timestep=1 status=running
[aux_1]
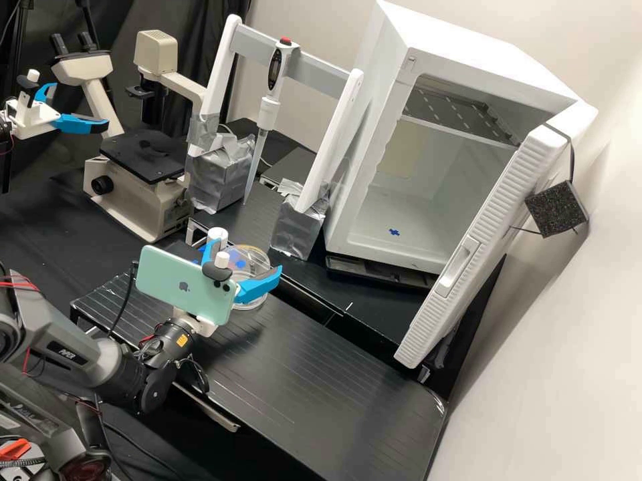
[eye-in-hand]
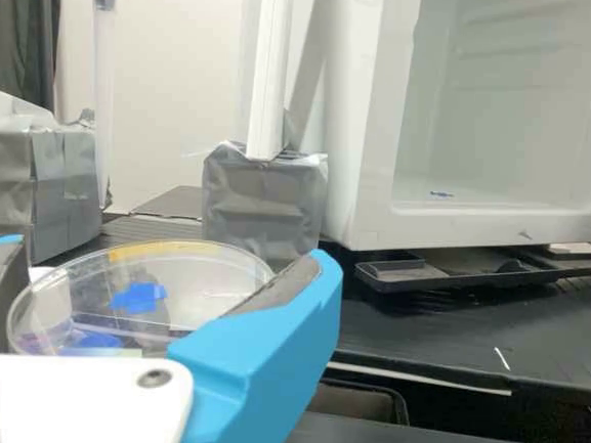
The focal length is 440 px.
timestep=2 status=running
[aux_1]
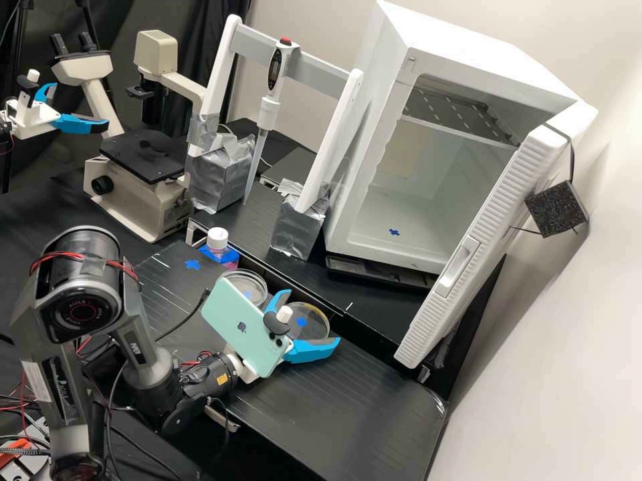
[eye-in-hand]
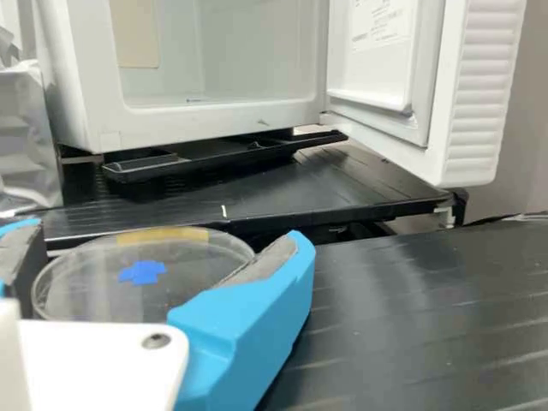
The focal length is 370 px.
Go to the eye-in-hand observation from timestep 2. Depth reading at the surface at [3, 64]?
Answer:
336mm
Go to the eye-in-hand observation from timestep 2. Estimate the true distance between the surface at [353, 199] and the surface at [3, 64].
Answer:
333mm
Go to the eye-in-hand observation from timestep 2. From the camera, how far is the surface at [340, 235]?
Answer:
313mm
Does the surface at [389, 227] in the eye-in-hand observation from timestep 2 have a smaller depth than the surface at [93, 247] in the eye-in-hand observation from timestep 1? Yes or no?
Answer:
Yes
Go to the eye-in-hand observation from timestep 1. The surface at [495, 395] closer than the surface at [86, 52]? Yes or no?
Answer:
Yes
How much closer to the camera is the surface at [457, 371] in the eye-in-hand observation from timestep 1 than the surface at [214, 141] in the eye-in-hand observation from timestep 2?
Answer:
181mm
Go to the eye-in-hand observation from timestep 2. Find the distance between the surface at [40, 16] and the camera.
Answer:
343mm
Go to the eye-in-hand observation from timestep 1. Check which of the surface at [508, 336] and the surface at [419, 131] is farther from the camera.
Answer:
The surface at [419, 131]
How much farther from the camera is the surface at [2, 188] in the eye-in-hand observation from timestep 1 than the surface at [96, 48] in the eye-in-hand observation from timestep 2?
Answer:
51mm
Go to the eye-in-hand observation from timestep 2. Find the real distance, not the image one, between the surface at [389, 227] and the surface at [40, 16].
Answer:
367mm
